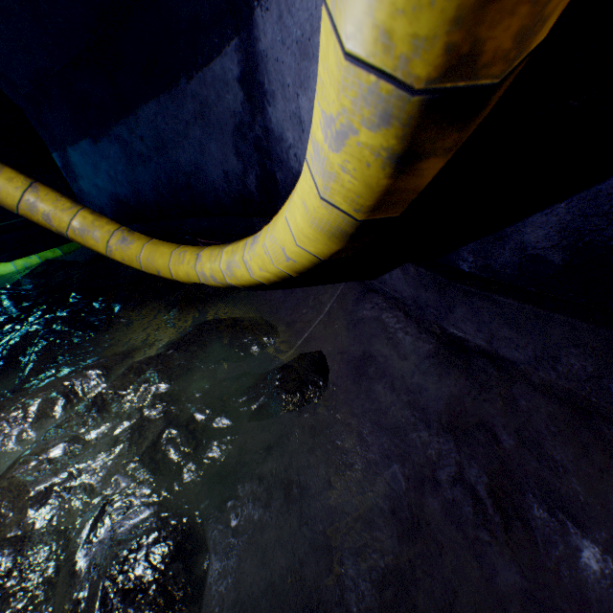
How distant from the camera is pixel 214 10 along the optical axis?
8.95 ft

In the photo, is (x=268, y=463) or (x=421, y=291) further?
(x=421, y=291)

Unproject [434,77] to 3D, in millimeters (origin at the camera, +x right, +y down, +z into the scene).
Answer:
(219, -393, 525)

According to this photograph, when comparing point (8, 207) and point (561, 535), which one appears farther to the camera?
point (8, 207)

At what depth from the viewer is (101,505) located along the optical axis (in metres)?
1.23

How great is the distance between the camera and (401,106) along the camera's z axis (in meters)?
0.59

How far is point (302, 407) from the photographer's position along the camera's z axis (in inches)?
60.3

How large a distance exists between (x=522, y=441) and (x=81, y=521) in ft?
5.43

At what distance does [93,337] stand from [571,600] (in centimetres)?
325

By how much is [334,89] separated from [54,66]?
22.4ft

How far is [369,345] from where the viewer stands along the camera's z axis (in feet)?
5.16

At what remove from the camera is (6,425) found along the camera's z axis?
5.87 feet

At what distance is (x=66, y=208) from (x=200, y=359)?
263cm

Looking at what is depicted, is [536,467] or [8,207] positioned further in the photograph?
[8,207]

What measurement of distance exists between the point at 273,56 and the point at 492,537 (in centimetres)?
298

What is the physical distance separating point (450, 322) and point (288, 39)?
2086 mm

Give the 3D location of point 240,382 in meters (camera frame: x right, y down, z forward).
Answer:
(-0.40, 0.46, 1.85)

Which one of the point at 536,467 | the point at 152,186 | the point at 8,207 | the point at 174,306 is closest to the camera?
the point at 536,467

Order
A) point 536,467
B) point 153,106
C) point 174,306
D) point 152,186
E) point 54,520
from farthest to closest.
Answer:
point 152,186
point 153,106
point 174,306
point 54,520
point 536,467

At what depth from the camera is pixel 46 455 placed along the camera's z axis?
1.49 meters

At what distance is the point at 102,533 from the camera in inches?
42.8

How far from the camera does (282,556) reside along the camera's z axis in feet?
3.35

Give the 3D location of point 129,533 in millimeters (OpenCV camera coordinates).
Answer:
(-610, 782, 1058)
